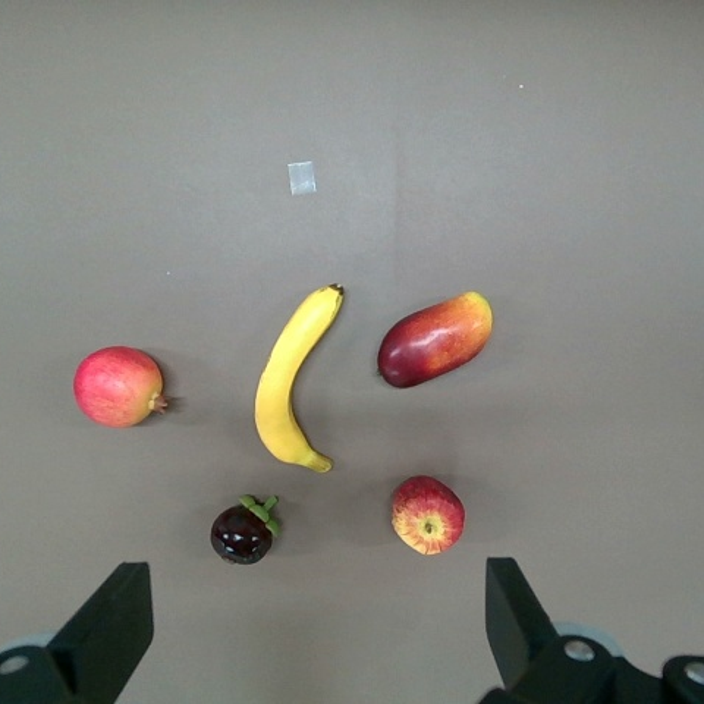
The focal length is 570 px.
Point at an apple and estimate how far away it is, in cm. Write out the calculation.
Position in the image: (427, 506)
Edge pixels: (398, 487), (453, 542)
Size in the image = √((453 − 398)² + (542 − 487)²) = 78 px
Real size ≈ 7.3 cm
Distance = focal length × real size ÷ size in the image = 570 × 7.3 ÷ 78 = 53.3 cm
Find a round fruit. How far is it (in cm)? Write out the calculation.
Position in the image: (244, 531)
Edge pixels: (211, 530), (279, 530)
Size in the image = 279 − 211 = 68 px
Real size ≈ 6.6 cm
Distance = focal length × real size ÷ size in the image = 570 × 6.6 ÷ 68 = 55.3 cm
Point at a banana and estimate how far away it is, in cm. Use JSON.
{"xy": [283, 439], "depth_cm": 55.9}
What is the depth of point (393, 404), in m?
0.585
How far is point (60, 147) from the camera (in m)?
0.547
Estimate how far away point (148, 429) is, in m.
0.590
